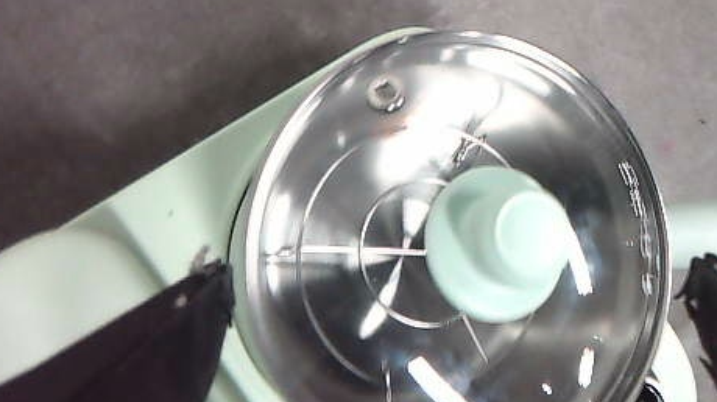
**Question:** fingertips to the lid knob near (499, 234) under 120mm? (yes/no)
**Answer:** yes

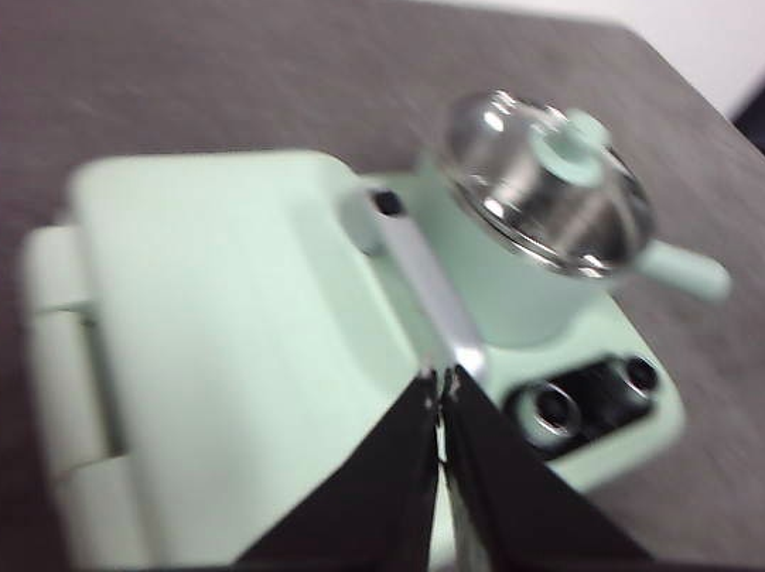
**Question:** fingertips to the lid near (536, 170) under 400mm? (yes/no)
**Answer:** yes

